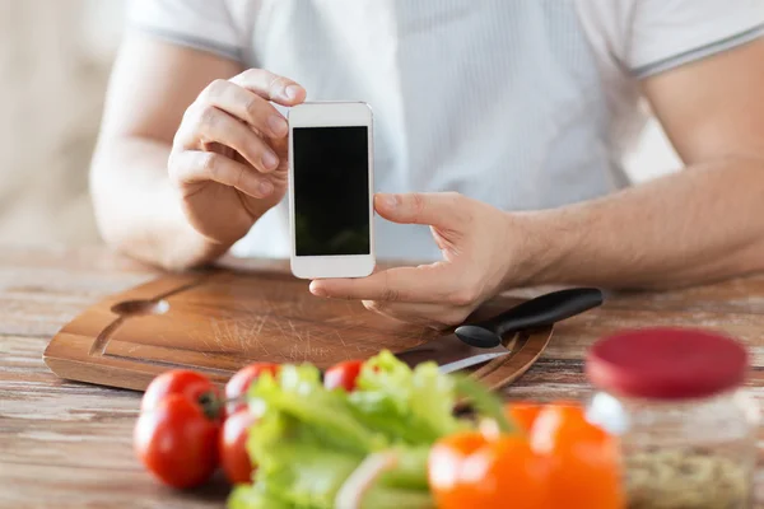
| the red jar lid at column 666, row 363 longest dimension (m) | 0.085 |
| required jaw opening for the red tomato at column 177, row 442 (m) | 0.052 |
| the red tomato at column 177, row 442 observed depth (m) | 0.930 |
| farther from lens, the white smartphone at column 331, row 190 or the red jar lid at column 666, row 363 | white smartphone |
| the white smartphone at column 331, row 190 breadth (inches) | 2.4 |
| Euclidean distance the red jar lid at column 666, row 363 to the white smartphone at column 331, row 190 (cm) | 36.2 |
